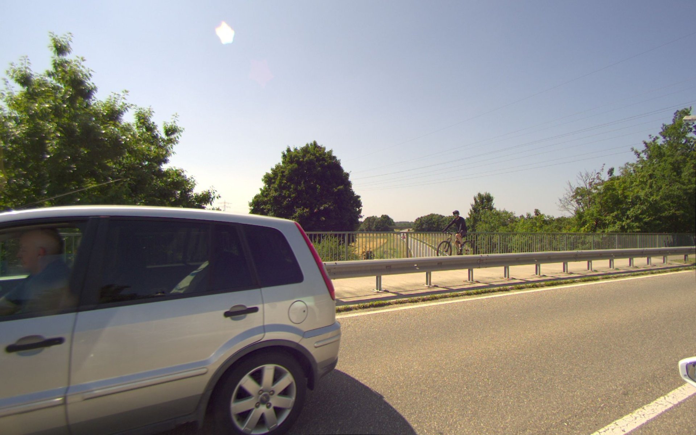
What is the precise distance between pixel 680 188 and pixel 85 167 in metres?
34.6

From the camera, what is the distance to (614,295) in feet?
23.8

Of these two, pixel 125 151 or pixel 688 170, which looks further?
pixel 688 170

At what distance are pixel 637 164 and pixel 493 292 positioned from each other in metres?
32.7

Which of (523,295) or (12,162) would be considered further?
(12,162)

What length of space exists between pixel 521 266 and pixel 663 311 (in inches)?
191

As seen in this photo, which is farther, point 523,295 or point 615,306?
point 523,295

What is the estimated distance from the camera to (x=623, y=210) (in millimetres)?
24692

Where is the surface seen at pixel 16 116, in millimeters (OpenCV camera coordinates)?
(-9217, -2741, 9850)

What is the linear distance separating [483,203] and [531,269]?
57.7 meters

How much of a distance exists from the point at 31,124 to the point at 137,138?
2851mm

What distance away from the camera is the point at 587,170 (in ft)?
93.2

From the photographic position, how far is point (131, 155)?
40.4ft

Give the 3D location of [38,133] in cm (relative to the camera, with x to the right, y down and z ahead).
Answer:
(-841, -225, 961)

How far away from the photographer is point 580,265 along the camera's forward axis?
1150cm

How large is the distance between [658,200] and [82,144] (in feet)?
109

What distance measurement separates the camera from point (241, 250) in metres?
2.61

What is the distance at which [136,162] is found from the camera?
40.1 feet

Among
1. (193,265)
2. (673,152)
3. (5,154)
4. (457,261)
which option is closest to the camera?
(193,265)

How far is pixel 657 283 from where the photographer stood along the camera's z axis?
8.91 m

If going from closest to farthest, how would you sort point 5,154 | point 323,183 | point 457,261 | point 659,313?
point 659,313 → point 457,261 → point 5,154 → point 323,183

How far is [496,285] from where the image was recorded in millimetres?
7758

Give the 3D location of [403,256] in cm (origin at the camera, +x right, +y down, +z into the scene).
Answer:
(46, 30, 307)
